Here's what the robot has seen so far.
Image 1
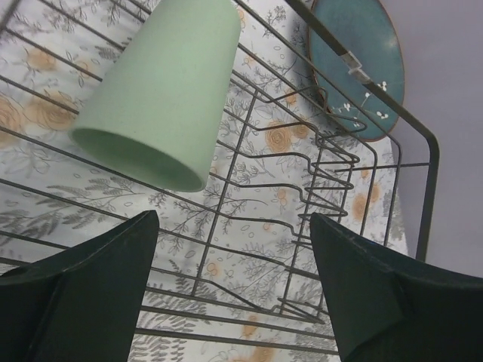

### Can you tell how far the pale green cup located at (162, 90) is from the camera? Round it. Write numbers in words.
Sixteen centimetres.

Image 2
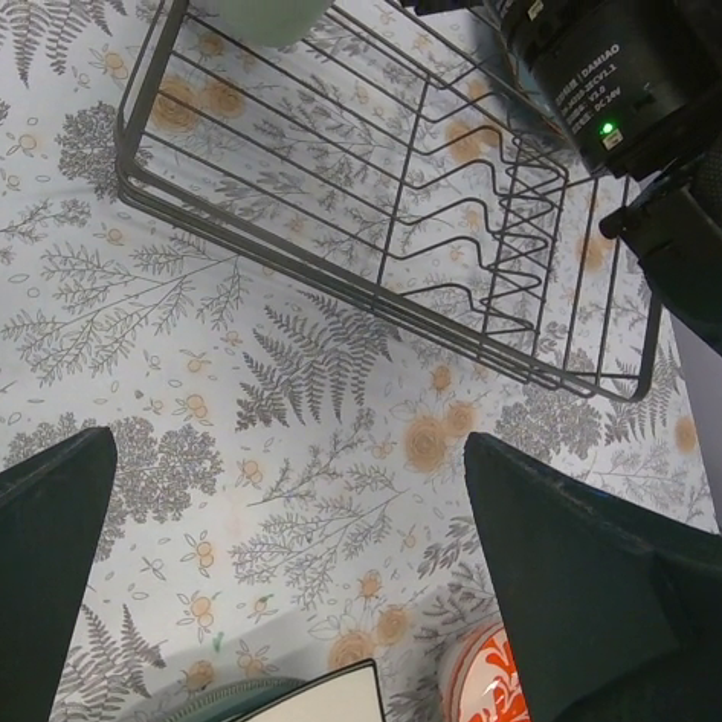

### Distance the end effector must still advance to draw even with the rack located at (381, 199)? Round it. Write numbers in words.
Thirty-three centimetres.

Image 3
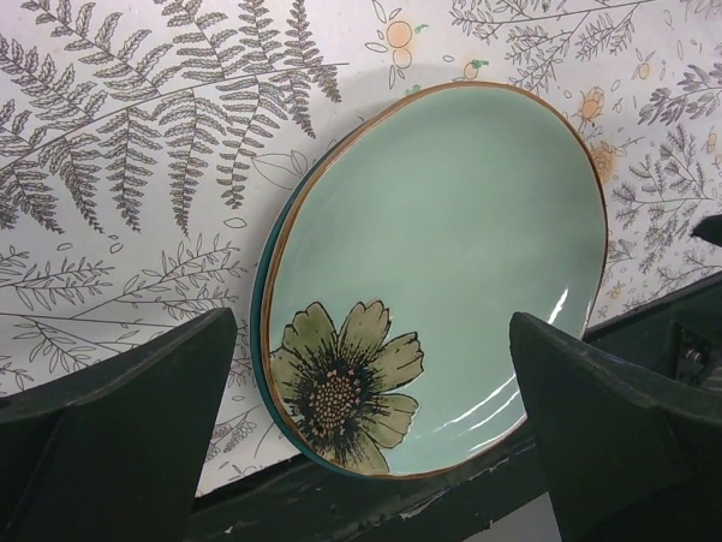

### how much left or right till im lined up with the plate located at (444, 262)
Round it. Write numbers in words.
Right: four centimetres.

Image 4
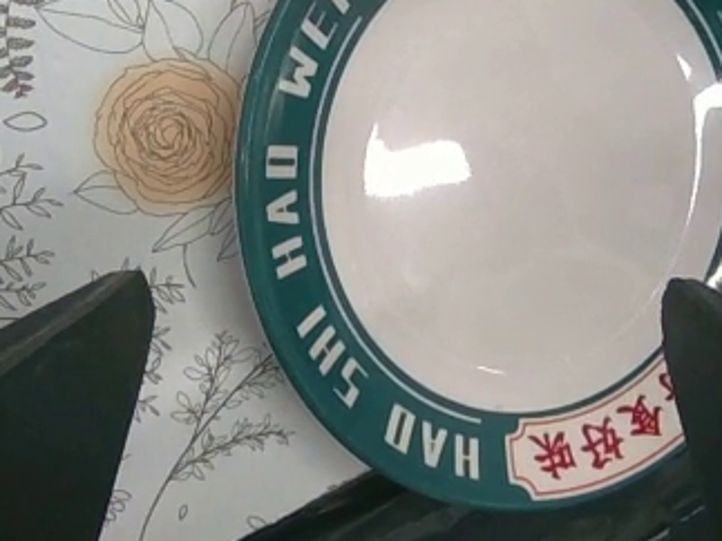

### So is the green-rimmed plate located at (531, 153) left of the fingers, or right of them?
Right.

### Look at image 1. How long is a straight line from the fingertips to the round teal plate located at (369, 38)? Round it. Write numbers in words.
Forty-one centimetres.

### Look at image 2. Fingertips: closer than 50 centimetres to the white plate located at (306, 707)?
Yep.

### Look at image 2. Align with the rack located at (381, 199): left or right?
Right.

